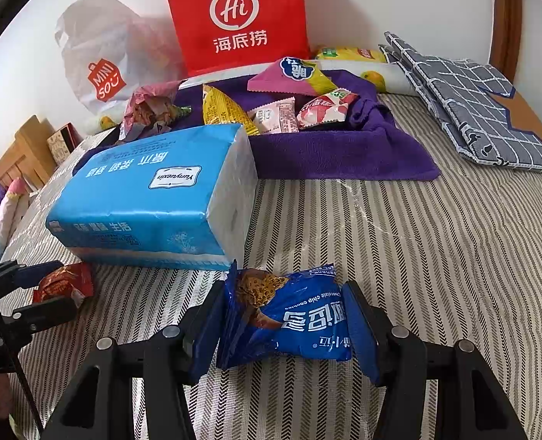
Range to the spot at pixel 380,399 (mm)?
78 millimeters, roughly.
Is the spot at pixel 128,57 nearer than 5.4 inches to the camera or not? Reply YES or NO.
NO
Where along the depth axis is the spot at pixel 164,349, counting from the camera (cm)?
6.4 centimeters or so.
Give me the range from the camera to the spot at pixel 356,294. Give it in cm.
That's 9.8 centimeters.
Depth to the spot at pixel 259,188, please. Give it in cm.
Roughly 18.5 centimeters.
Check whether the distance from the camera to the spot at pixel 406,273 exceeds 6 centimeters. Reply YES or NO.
YES
